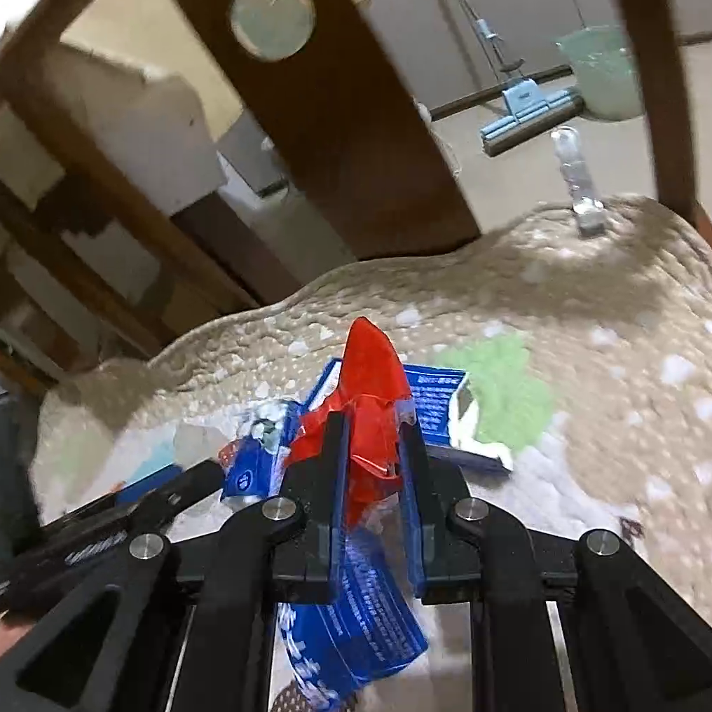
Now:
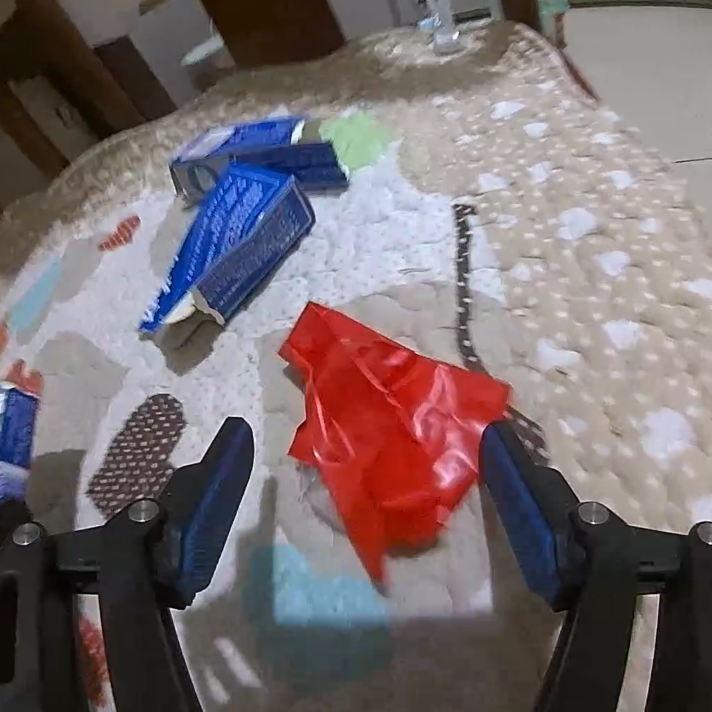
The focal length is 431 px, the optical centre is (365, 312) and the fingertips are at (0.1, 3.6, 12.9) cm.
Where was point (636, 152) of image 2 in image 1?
out of view
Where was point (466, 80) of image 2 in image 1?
[628, 305]
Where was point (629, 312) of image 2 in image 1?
out of view
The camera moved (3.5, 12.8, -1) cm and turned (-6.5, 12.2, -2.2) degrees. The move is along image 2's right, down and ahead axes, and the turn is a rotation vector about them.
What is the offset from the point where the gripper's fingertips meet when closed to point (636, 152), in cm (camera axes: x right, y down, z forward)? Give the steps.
In image 1: out of view, so can't triangulate
Depth by eye ≈ 16.3 cm
Right of the camera ≈ 12.8 cm
Down from the camera ≈ -7.5 cm
From the fingertips = (right, down, depth) - fingertips = (12.8, -7.5, 16.3) - (0.1, 3.6, 12.9) = (12.7, -11.1, 3.4) cm
Would the fingertips close on that exact spot? no
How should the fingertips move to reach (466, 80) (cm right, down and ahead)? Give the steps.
In image 1: (628, 305)
Lens distortion: too large to triangulate
Depth by eye ≈ 25.4 cm
Right of the camera ≈ 6.8 cm
Down from the camera ≈ -15.6 cm
From the fingertips = (right, down, depth) - fingertips = (6.8, -15.6, 25.4) - (0.1, 3.6, 12.9) = (6.7, -19.2, 12.5) cm
Would the fingertips close on that exact spot? no
